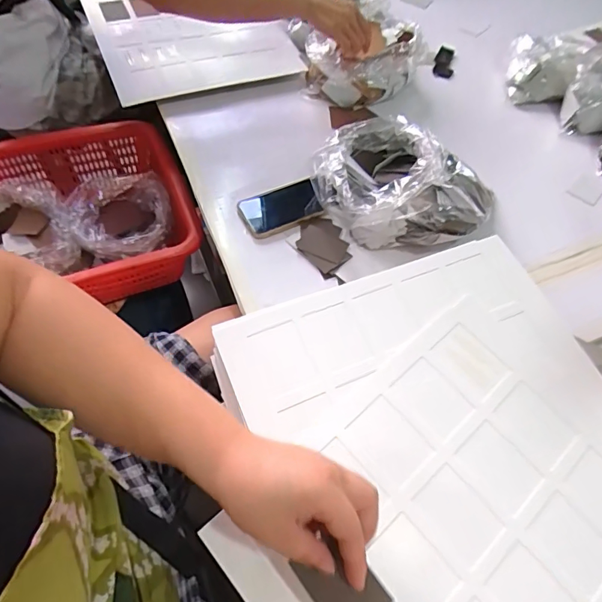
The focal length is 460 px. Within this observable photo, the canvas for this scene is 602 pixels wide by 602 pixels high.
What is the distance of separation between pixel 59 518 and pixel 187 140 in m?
0.713

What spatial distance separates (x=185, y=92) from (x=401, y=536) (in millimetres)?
762

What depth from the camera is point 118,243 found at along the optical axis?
0.765m

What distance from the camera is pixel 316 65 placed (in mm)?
818

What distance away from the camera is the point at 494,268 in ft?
1.693

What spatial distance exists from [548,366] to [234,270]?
0.410 m

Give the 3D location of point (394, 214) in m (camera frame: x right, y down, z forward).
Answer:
(0.124, -0.115, 0.612)

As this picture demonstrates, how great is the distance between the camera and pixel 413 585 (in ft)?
1.220

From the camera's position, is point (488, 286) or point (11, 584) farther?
point (488, 286)

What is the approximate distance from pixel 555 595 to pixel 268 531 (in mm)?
251

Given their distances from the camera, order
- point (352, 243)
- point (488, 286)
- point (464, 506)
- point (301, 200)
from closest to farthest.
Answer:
point (464, 506), point (488, 286), point (352, 243), point (301, 200)

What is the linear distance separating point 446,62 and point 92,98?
2.351ft

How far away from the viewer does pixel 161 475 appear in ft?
1.736

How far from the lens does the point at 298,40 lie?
0.938 metres

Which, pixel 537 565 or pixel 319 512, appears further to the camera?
pixel 537 565

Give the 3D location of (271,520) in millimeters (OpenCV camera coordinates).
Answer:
(-20, 150, 313)

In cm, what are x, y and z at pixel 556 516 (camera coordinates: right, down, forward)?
(22.3, 18.8, 40.1)

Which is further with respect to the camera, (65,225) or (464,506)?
(65,225)

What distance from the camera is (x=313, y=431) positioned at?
42.1 cm

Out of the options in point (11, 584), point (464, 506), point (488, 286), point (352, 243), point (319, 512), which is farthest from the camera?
point (352, 243)

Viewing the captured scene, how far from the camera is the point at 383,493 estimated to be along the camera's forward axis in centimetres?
39.7

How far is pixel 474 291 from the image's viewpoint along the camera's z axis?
499 millimetres

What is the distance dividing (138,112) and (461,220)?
0.648 m
